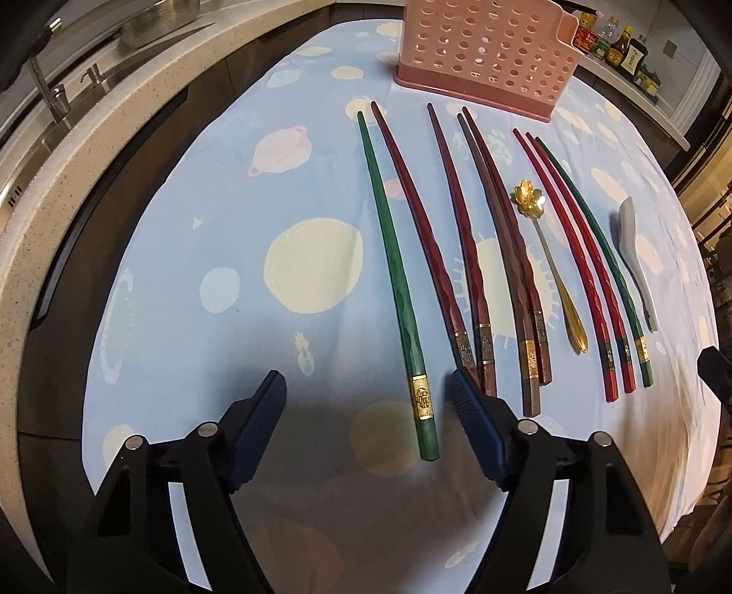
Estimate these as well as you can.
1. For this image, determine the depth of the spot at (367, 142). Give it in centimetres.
17.7 centimetres
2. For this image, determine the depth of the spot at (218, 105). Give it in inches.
11.4 inches
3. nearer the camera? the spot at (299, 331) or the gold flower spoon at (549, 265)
the spot at (299, 331)
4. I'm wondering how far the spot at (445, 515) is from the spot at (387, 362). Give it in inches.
3.2 inches
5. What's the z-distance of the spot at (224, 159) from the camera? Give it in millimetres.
170 millimetres
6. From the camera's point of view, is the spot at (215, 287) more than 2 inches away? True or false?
true
